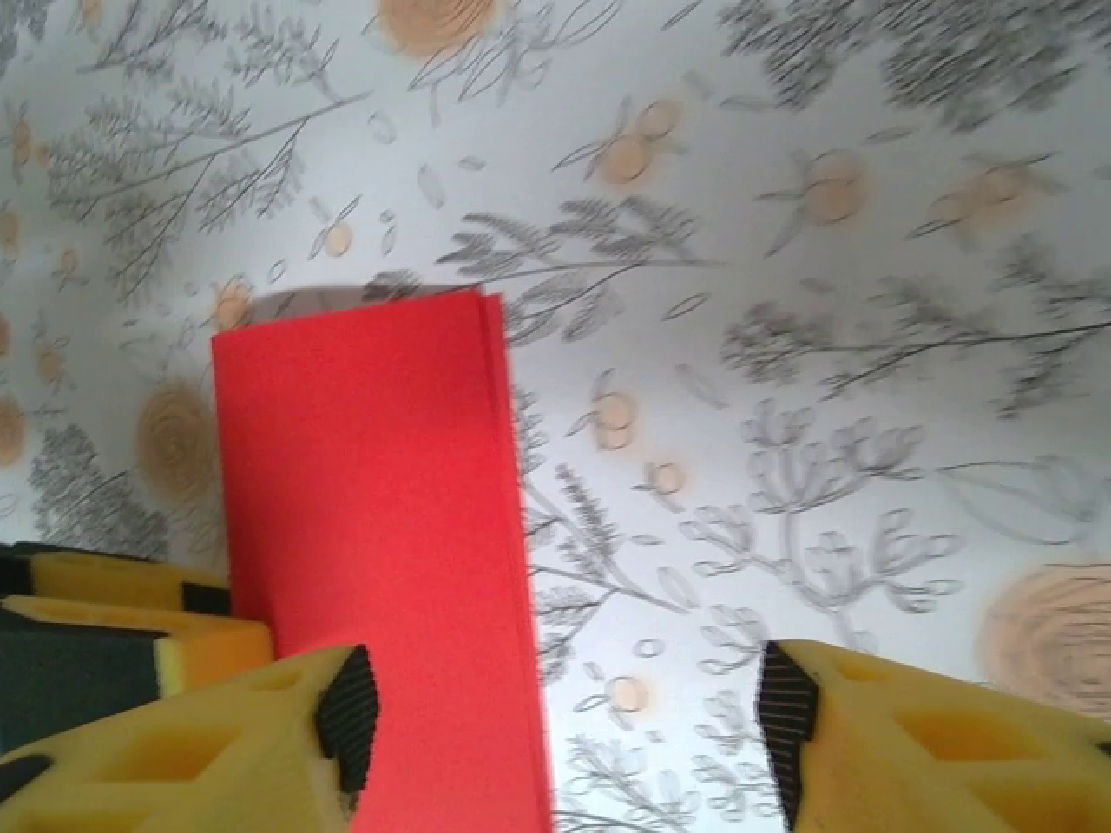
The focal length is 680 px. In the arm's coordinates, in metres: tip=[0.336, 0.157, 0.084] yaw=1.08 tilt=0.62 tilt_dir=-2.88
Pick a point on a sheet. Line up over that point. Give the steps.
Sheet: pixel (382, 521)
Where the gripper would land: (698, 567)
Offset right in the picture ~ -0.086 m
Offset up in the picture ~ 0.008 m
Picture right, in the arm's axes = (cos(yaw), sin(yaw)) = (cos(1.08), sin(1.08)) = (0.471, 0.882)
Picture up, in the arm's axes = (-sin(yaw), cos(yaw)) = (-0.882, 0.471)
Move = offset right * picture right + offset up * picture up = -0.086 * (0.471, 0.882) + 0.008 * (-0.882, 0.471) = (-0.048, -0.072) m
Target = tip + move = (0.336, 0.157) + (-0.048, -0.072) = (0.288, 0.085) m
Distance to move = sqrt((-0.048)**2 + (-0.072)**2) = 0.087 m
Lined up to begin with (within 0.02 m)? 0.087 >= 0.02, so no
